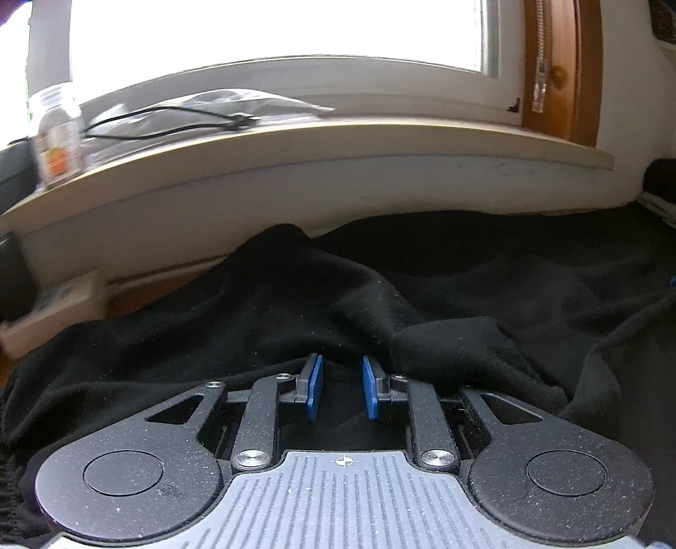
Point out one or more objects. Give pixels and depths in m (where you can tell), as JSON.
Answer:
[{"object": "power strip", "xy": [50, 313]}, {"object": "tabletop", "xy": [139, 296], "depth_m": 0.232}, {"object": "sill", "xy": [338, 139], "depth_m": 0.231}, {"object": "black garment", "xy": [261, 304], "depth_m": 0.183}]

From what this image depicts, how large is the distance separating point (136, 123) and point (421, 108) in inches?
13.39

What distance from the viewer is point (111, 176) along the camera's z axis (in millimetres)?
181

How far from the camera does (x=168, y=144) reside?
228 millimetres

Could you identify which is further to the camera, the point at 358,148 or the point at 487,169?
the point at 487,169

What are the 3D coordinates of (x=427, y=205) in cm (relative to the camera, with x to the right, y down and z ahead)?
(8.9, -8.8, 33.0)

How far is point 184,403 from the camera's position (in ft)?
0.258

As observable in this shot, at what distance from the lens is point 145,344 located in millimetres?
152

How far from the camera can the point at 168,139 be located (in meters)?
0.233

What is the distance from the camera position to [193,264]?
26.3 cm

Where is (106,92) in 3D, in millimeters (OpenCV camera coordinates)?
(-290, -235, 245)

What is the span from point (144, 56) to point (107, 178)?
208mm

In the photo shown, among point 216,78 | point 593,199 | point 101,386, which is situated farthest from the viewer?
point 593,199

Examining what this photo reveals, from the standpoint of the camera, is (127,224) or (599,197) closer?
(127,224)

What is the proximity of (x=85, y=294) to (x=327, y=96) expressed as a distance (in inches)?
12.69

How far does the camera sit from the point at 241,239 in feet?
0.917

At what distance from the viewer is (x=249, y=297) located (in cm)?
18.9

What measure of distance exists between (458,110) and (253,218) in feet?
1.059
